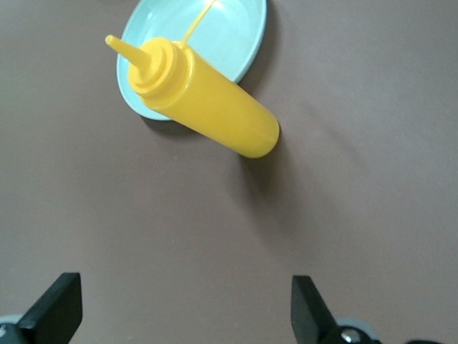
Question: Determine the lateral and vertical displacement of the end effector required to align it with the plate located at x=226, y=39 in the end effector's frame. In mm, please.
Answer: 27 millimetres right, 153 millimetres up

Question: how far to the bottle located at x=175, y=82 from the fingertips
In mm, please.
Answer: approximately 112 millimetres

